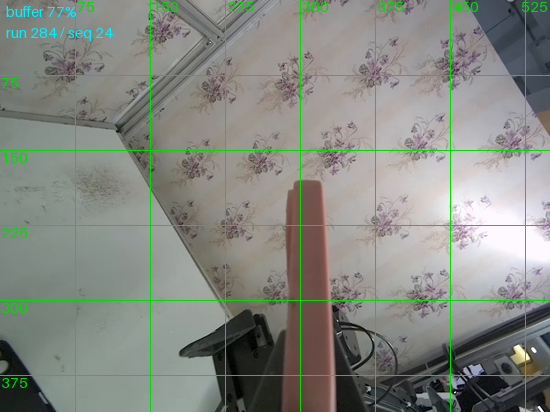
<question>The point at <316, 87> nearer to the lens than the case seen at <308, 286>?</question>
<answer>No</answer>
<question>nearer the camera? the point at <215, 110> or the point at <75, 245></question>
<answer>The point at <75, 245></answer>
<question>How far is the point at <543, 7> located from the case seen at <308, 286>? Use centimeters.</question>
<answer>About 305.6 cm</answer>
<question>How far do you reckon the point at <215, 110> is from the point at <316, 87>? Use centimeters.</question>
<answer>About 30.3 cm</answer>
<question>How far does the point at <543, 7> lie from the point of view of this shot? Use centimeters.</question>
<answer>About 174.3 cm</answer>
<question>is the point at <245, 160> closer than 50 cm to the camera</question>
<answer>No</answer>
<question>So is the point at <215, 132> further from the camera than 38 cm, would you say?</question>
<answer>Yes</answer>
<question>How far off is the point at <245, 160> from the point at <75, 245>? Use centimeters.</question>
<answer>About 42.2 cm</answer>
